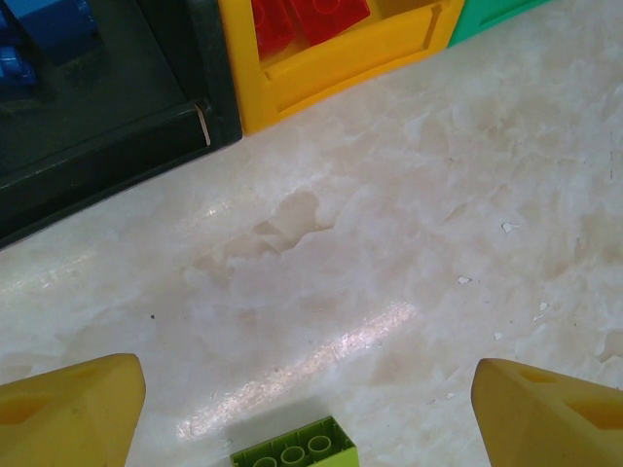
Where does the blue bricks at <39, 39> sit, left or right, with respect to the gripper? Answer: left
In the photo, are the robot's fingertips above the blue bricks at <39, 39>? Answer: no
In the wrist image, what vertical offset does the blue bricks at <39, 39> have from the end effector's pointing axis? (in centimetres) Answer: 7.6 up
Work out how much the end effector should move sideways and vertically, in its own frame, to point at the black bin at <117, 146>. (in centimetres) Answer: 7.1 to the left, then 4.0 up
